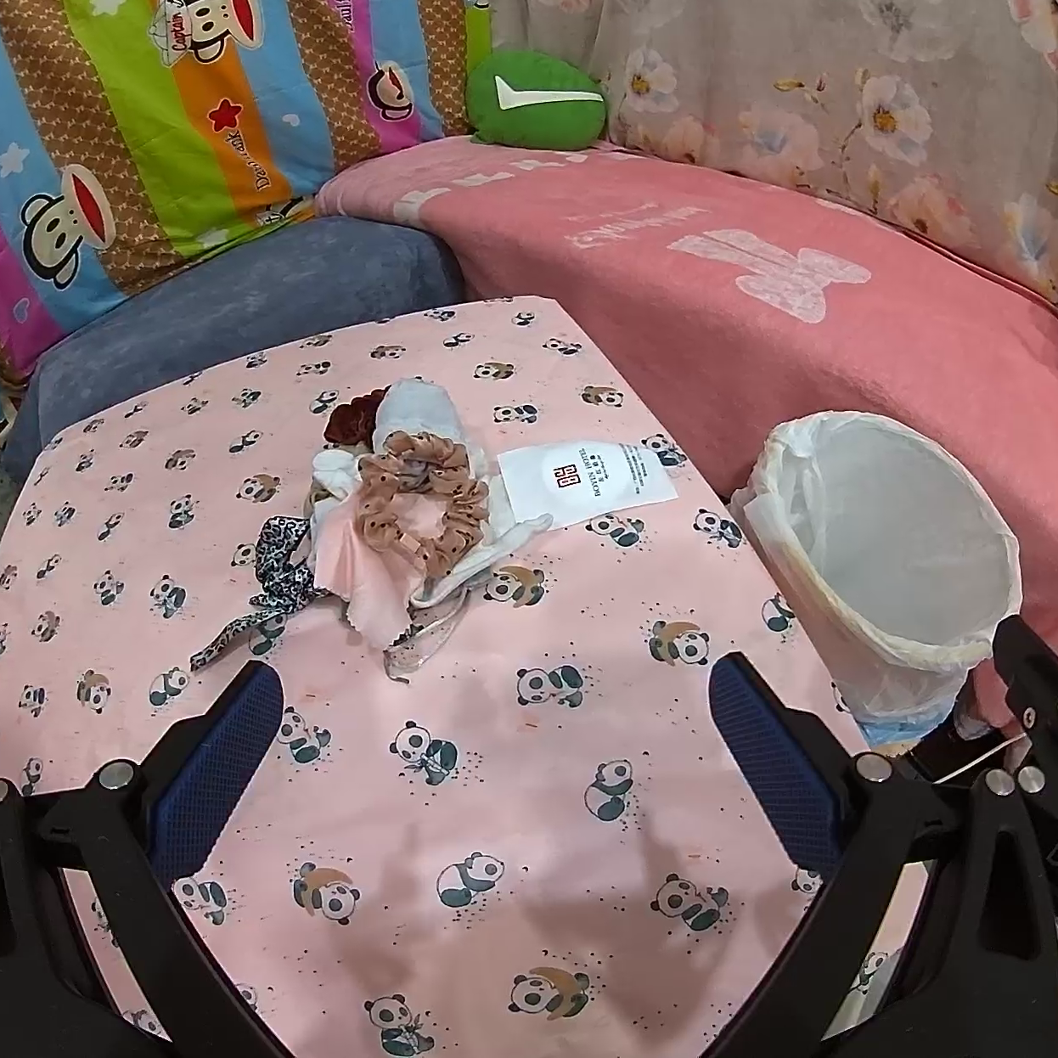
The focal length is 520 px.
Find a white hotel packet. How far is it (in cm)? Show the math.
Position in the image: (584, 480)
Opposite edges: (506, 495), (659, 460)
Size in pixels = √((659 - 506)² + (495 - 460)²) = 157 px
Physical size ≈ 10.7 cm
Distance from the camera = focal length · physical size / size in pixels = 520 · 10.7 / 157 = 35.4 cm
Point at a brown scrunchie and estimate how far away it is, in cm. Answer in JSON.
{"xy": [424, 507], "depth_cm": 28.0}
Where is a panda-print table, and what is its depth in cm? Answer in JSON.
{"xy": [450, 820], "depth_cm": 21.5}
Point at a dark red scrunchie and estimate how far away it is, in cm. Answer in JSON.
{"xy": [348, 419], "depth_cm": 33.2}
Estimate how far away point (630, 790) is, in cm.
21.9
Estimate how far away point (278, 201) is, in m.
0.874
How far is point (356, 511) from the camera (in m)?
0.260
